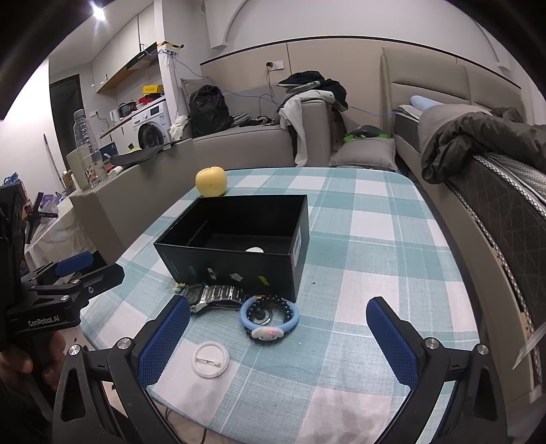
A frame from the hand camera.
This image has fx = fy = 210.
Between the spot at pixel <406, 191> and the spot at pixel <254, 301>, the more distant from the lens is the spot at pixel <406, 191>.
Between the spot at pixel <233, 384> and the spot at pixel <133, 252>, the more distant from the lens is the spot at pixel <133, 252>.
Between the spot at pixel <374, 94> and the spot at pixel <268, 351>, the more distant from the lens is the spot at pixel <374, 94>.
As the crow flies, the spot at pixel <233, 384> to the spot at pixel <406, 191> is 470 millimeters.
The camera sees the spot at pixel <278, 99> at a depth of 1575 millimeters.
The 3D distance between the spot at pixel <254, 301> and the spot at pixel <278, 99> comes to 1864 millimeters.
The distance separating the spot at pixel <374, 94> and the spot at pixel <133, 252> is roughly 2060 millimeters.
